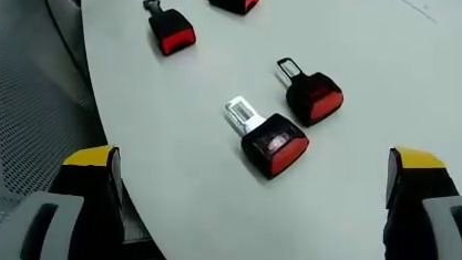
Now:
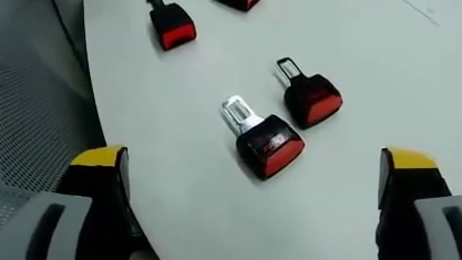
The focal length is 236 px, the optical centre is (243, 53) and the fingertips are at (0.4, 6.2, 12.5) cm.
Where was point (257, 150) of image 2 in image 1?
[263, 149]
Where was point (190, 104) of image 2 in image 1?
[192, 108]
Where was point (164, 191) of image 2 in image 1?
[169, 195]
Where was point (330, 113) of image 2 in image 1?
[333, 110]
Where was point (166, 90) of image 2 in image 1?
[168, 94]
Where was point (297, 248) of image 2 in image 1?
[306, 244]
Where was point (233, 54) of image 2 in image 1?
[233, 57]
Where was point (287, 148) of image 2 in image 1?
[292, 146]
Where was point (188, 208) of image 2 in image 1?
[195, 210]
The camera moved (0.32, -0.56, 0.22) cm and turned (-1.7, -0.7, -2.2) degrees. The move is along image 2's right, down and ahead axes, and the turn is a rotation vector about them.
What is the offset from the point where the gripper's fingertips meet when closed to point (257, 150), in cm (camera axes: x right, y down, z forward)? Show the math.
Match in image 1: (263, 149)
Lens distortion: small
With the camera's turn undone = (263, 149) rotated by (1.7, 0.7, 2.2) degrees = (262, 142)
Shift in y = 142 - 150 = -8 px, too small to triangulate
Estimated depth ~ 19.2 cm
Right of the camera ~ 1.2 cm
Down from the camera ~ 8.4 cm
Offset = (right, down, depth) - fingertips = (1.2, 8.4, 19.2) - (0.4, 6.2, 12.5) = (0.8, 2.2, 6.7) cm
Between the fingers? no
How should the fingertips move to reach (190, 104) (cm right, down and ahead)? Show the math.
Match in image 1: (192, 108)
Lens distortion: small
With the camera's turn undone = (192, 108) rotated by (1.7, 0.7, 2.2) degrees = (193, 99)
Shift in y = 99 - 104 = -5 px, too small to triangulate
Estimated depth ~ 25.1 cm
Right of the camera ~ -5.9 cm
Down from the camera ~ 5.6 cm
Offset = (right, down, depth) - fingertips = (-5.9, 5.6, 25.1) - (0.4, 6.2, 12.5) = (-6.3, -0.6, 12.6) cm
Between the fingers? no
